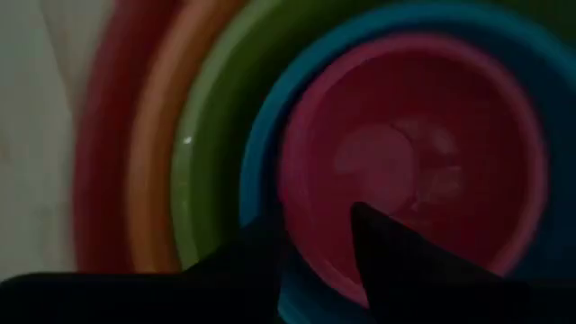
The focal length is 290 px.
| real distance the spot at 39,161 to the spot at 377,162 | 189 millimetres |
| the spot at 358,170/the spot at 325,256 closer to camera | the spot at 325,256 |
| viewer distance to the spot at 501,113 | 119 millimetres |
| the spot at 53,242 → the spot at 501,113 length | 242 millimetres |
| farther of the spot at 377,162 and the spot at 39,161 | the spot at 39,161 |
| viewer distance to the spot at 51,159 | 168 millimetres |
| spatial distance the spot at 325,256 to the spot at 51,159 | 167 millimetres |
